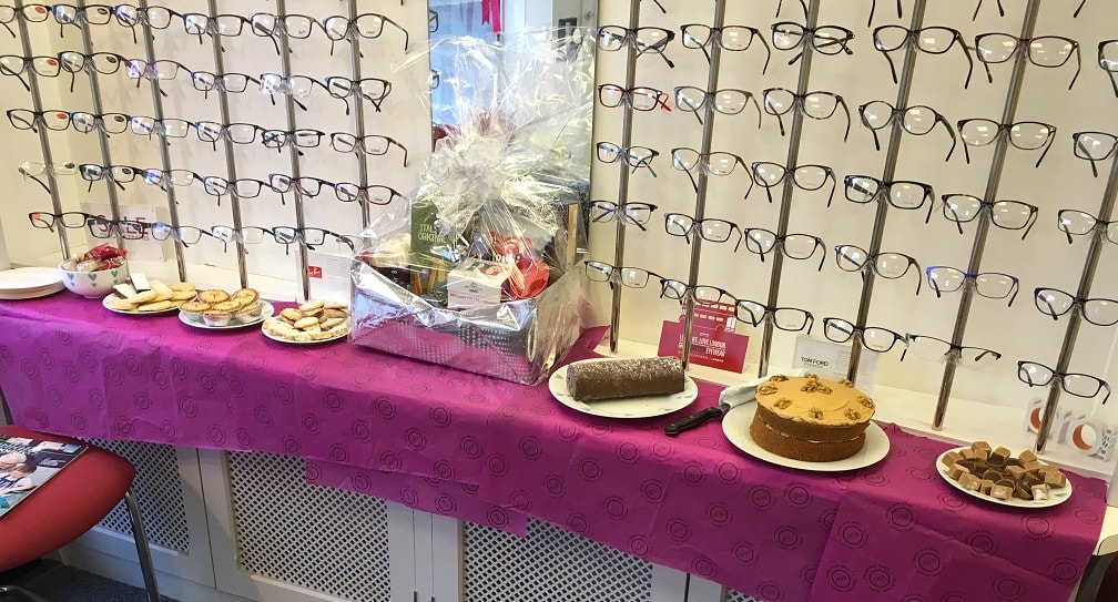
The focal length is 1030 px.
Roughly how long would you say the round serving plate at (x=759, y=452) is? No need to be exact. Tell me briefly. around 26 cm
Estimate the physical length of the chocolate swiss roll from the picture. No need to be exact. Tell me briefly. 19 cm.
How long is it, the silver basket? No need to be exact. Tell me briefly. About 38 cm.
camera to the cake knife at (x=723, y=405) distance pls
No need to be exact. Tell me briefly. The depth is 169 cm.
What length does the clear cellophane wrap have? No need to be exact. Tell me briefly. I'd put the clear cellophane wrap at 60 cm.
What's the distance to the silver basket from the camera position? No need to be exact. Tell me briefly. Roughly 172 cm from the viewpoint.
